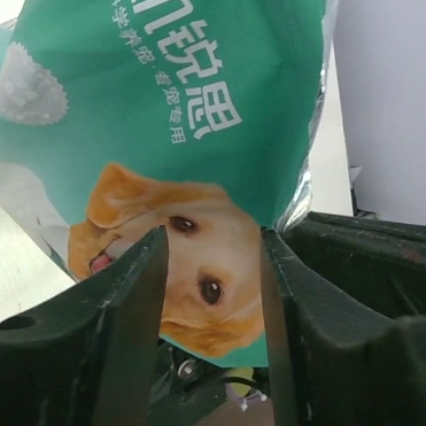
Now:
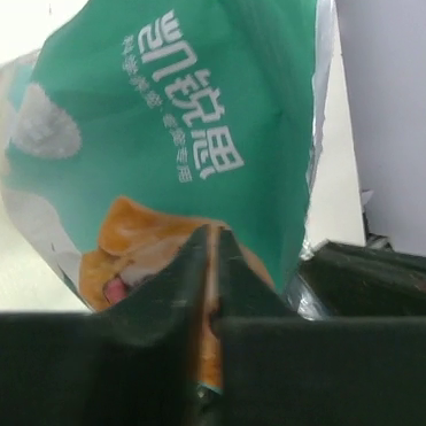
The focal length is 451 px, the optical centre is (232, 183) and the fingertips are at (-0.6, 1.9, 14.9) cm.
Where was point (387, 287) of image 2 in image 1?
[373, 257]
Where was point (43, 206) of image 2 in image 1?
[27, 177]
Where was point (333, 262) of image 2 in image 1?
[317, 233]
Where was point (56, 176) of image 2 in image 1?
[41, 144]
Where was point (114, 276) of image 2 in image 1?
[99, 252]
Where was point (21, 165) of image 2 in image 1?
[3, 134]
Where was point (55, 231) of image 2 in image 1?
[41, 203]
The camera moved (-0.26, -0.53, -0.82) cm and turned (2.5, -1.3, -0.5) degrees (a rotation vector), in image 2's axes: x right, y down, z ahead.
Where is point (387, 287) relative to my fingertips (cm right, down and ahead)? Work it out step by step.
Match in image 1: (373, 257)
Lens distortion: small
Corrected for the turn = (373, 257) rotated by (-2.5, 1.3, 0.5) degrees = (385, 279)
Disparity in y = 279 - 287 = -8 px, too small to triangulate
Depth by eye ~ 13.9 cm
Right of the camera = (x - centre x) * depth / focal length = (387 - 232) * 13.9 / 451 = 4.8 cm
Down from the camera = (y - centre y) * depth / focal length = (287 - 183) * 13.9 / 451 = 3.2 cm
Offset = (right, down, depth) - fingertips = (4.8, 3.2, 13.9) - (-0.6, 1.9, 14.9) = (5.4, 1.3, -1.0) cm
Between the fingers? no
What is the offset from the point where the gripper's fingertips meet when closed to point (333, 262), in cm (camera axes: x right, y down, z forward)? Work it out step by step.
Match in image 1: (317, 233)
Lens distortion: small
Corrected for the turn = (317, 233) rotated by (-2.5, 1.3, 0.5) degrees = (328, 254)
Disparity in y = 254 - 262 = -8 px, too small to triangulate
Depth by eye ~ 15.0 cm
Right of the camera = (x - centre x) * depth / focal length = (333 - 232) * 15.0 / 451 = 3.4 cm
Down from the camera = (y - centre y) * depth / focal length = (262 - 183) * 15.0 / 451 = 2.6 cm
Offset = (right, down, depth) - fingertips = (3.4, 2.6, 15.0) - (-0.6, 1.9, 14.9) = (4.0, 0.7, 0.1) cm
Between the fingers? maybe
